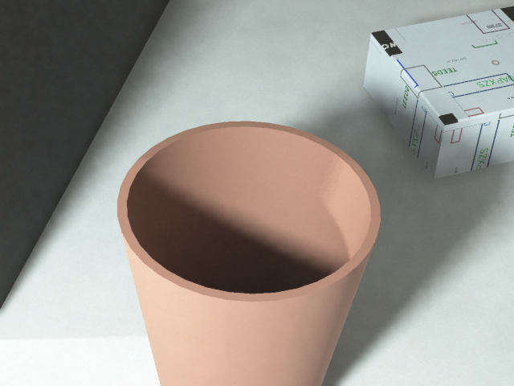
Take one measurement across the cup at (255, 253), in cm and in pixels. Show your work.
Physical size ~ 7.2 cm
Opposite edges: (127, 253), (370, 253)
Apparent size = 370 - 127 = 243 px
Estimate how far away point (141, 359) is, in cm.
39.6
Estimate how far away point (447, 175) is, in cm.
47.8
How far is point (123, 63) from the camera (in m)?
0.51
